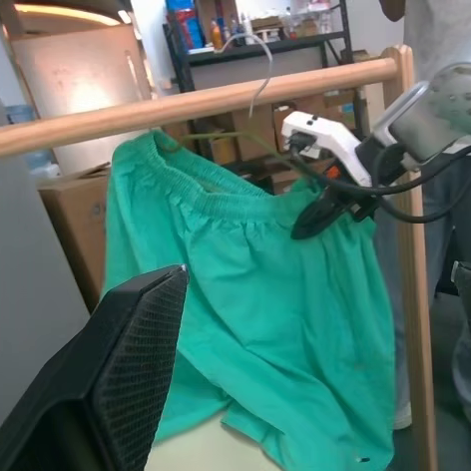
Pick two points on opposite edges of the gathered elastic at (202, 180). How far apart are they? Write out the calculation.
Real size: about 19.4 cm
Edge pixels: (117, 148), (296, 217)
Size in the image = sqrt((296 - 117)^2 + (217 - 148)^2) = 192 px
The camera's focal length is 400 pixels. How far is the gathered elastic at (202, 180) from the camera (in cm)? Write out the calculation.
Depth = focal length * real size / size in the image = 400 * 19.4 / 192 = 40.4 cm
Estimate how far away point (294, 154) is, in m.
0.359
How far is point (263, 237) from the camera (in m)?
0.403
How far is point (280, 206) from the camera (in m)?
0.397
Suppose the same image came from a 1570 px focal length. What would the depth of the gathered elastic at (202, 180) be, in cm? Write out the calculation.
Depth = focal length * real size / size in the image = 1570 * 19.4 / 192 = 158.6 cm
